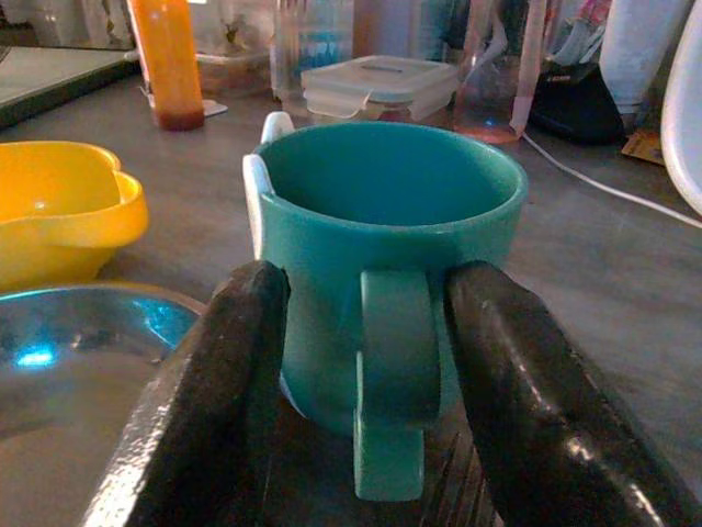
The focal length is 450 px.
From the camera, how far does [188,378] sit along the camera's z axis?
0.061m

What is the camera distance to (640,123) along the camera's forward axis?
431mm

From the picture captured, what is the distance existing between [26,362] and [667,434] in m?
0.238

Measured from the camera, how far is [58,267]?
18.9cm

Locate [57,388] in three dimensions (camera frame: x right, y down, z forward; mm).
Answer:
(-107, 49, 164)

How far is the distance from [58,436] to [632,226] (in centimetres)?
32.9

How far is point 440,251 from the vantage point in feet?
0.325

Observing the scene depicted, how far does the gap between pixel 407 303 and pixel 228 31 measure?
0.510m

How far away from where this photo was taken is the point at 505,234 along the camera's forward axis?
0.110m

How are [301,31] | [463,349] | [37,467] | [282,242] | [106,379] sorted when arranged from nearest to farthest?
[463,349] < [282,242] < [37,467] < [106,379] < [301,31]

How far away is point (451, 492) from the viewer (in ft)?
0.447

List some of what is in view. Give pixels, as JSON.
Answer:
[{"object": "teal mug", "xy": [383, 219]}]

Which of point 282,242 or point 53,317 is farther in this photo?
point 53,317

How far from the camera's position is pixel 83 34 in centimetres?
92.5

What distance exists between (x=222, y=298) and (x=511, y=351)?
0.163 ft

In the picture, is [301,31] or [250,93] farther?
[250,93]

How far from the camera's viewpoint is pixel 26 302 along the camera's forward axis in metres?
0.171

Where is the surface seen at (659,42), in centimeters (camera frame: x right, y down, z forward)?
(28.0, -19.2, 40.0)
